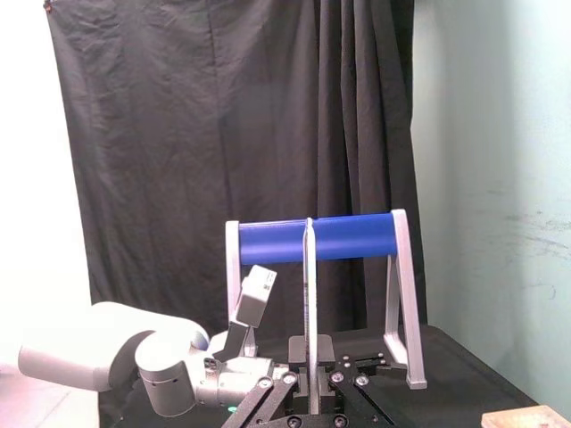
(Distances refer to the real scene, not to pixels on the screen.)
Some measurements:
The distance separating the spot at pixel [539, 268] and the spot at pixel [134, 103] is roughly 1433 mm.
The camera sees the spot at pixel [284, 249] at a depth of 574 mm.
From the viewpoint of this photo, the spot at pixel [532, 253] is 828 mm away.
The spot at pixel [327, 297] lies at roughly 1122 mm from the camera.
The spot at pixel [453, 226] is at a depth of 1155 mm.
